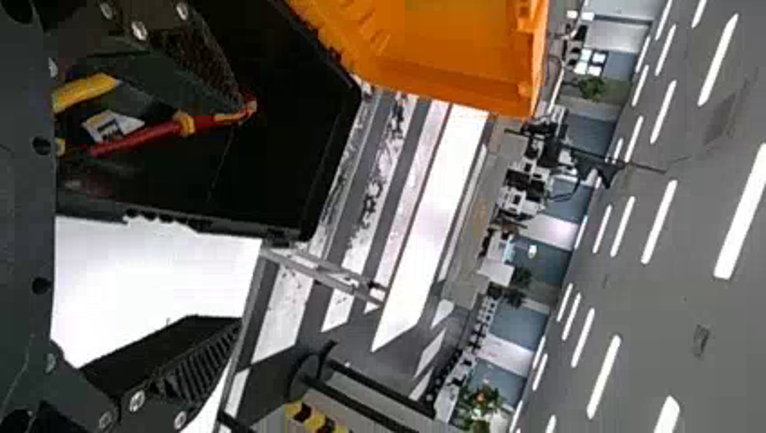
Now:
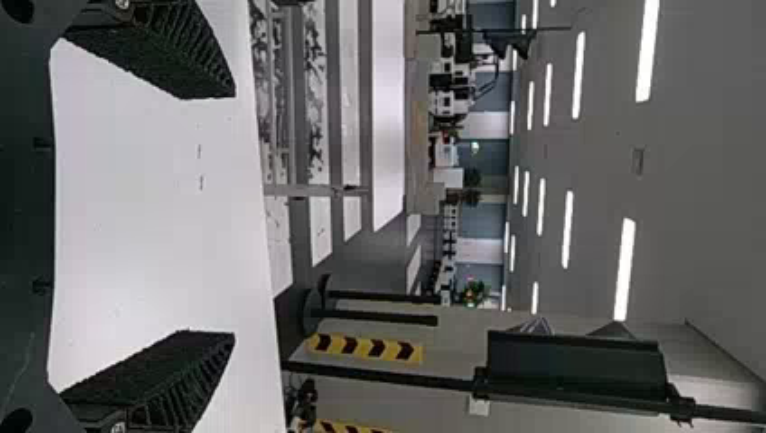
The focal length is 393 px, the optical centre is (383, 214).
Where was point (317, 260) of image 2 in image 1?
[328, 326]
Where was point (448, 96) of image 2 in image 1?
[520, 195]
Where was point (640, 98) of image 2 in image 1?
[719, 274]
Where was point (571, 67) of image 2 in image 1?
[654, 210]
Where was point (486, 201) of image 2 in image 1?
[530, 306]
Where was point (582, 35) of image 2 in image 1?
[674, 183]
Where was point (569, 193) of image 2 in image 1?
[616, 339]
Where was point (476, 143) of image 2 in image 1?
[534, 247]
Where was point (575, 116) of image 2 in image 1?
[645, 260]
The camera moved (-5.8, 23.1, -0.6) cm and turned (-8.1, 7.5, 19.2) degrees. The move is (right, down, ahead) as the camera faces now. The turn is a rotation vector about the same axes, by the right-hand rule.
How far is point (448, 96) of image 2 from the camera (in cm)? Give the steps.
Same point in image 1: (520, 195)
Lens distortion: small
With the camera's turn undone = (520, 195) rotated by (8.1, -7.5, -19.2) degrees = (445, 106)
Shift in y = 106 - 96 = 10 px
Pixels from centre = 106 - 214 = -108 px
Depth = (focal length · move down - pixels from centre · move ahead) / shift = (393 · 23.1 - (-108) · (-0.6)) / 10 = (9078.3 - 64.8) / 10 = 9013.5 / 10 = 901.4 cm
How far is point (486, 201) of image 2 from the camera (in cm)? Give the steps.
Same point in image 1: (530, 306)
Lens distortion: small
With the camera's turn undone = (530, 306) rotated by (8.1, -7.5, -19.2) degrees = (485, 205)
Shift in y = 205 - 201 = 4 px, too small to triangulate
Estimated depth ≈ 1095.8 cm
